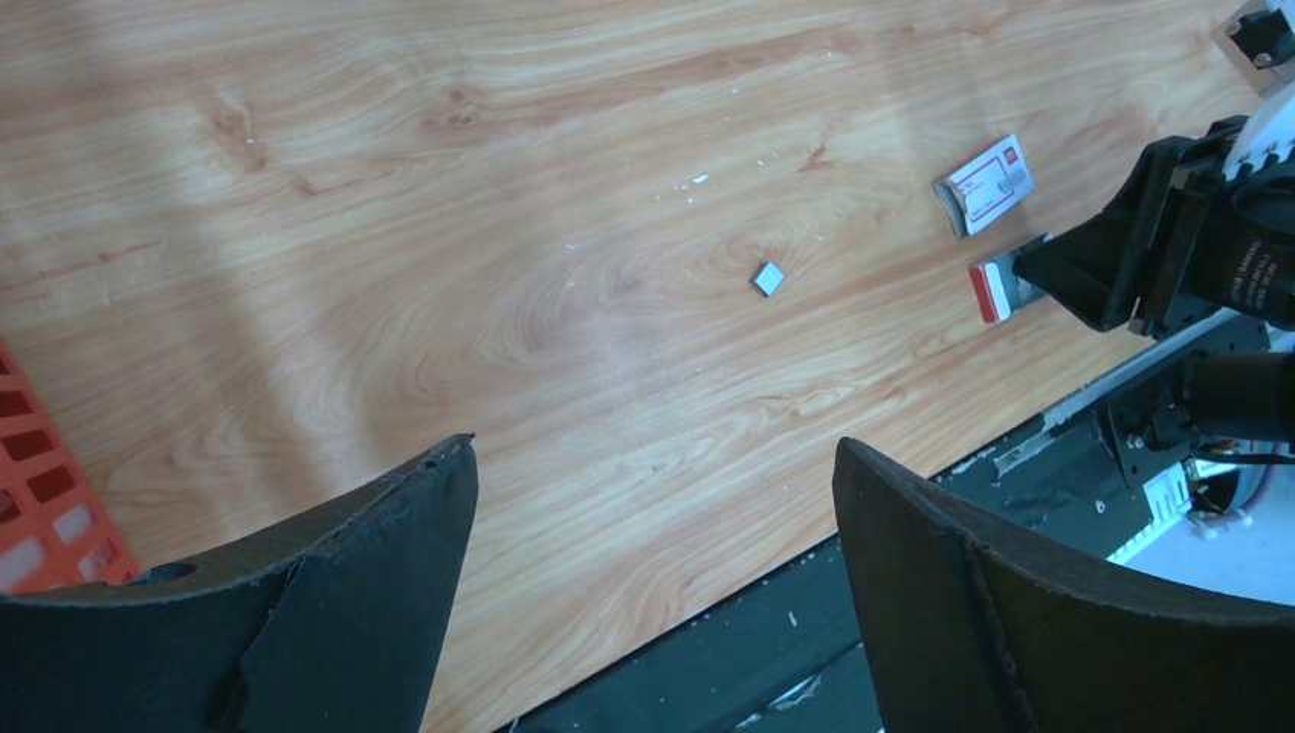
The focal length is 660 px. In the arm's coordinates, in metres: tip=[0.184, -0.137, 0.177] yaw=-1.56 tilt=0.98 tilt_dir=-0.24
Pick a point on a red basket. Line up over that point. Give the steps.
Red basket: pixel (60, 538)
Going straight down, the gripper lands at: (523, 422)
Gap right in the image ≈ -0.151 m
Gap up in the image ≈ -0.034 m
Image right, in the arm's axes = (cos(yaw), sin(yaw)) = (cos(-1.56), sin(-1.56)) = (0.011, -1.000)
Image up, in the arm's axes = (-sin(yaw), cos(yaw)) = (1.000, 0.011)
Move = gap right * image right + gap up * image up = -0.151 * (0.011, -1.000) + (-0.034) * (1.000, 0.011) = (-0.036, 0.151) m
Goal = tip + move = (0.184, -0.137) + (-0.036, 0.151) = (0.148, 0.014) m
Length of the move = sqrt((-0.036)^2 + 0.151^2) = 0.155 m
Lined up before the move (within 0.02 m)? 0.155 >= 0.02, so no
